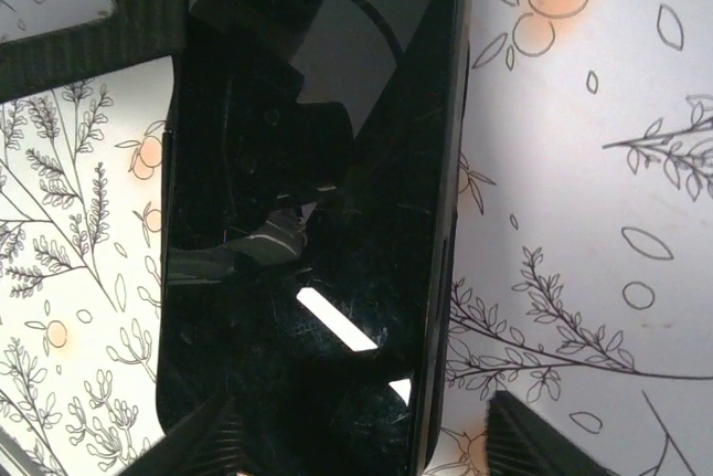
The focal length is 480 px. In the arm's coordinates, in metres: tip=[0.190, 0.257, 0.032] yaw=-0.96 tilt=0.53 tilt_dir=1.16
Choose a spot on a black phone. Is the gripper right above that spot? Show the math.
Black phone: at (311, 167)
Spot straight below the gripper: (370, 418)
Error right in the picture ≈ -0.013 m
Error up in the picture ≈ 0.052 m
Picture right, in the arm's axes = (cos(yaw), sin(yaw)) = (cos(-0.96), sin(-0.96)) = (0.574, -0.819)
Picture up, in the arm's axes = (-sin(yaw), cos(yaw)) = (0.819, 0.574)
Move = error right · picture right + error up · picture up = -0.013 · (0.574, -0.819) + 0.052 · (0.819, 0.574) = (0.035, 0.040) m
Goal = tip + move = (0.190, 0.257) + (0.035, 0.040) = (0.225, 0.297) m
Distance to move = √(0.035² + 0.040²) = 0.053 m
Lined up (within 0.02 m)? 0.053 ≥ 0.02, so no
